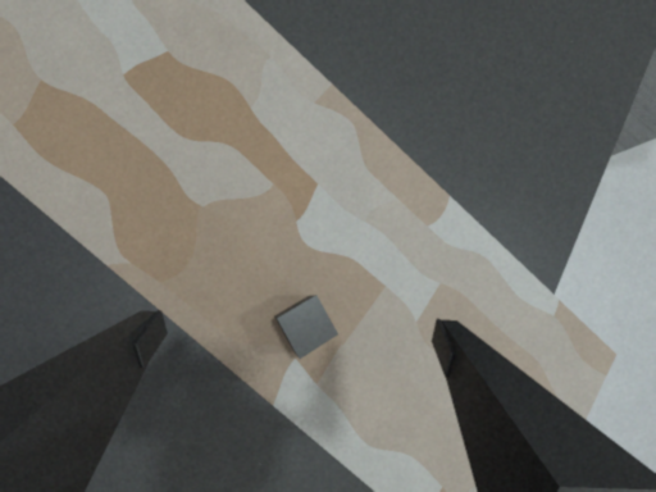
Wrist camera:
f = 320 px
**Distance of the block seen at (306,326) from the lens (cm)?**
21.0 centimetres

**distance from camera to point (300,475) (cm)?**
22.4 centimetres

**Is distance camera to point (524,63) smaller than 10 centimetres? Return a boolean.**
false

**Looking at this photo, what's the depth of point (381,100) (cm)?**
28.8 centimetres

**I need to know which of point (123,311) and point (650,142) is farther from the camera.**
point (650,142)

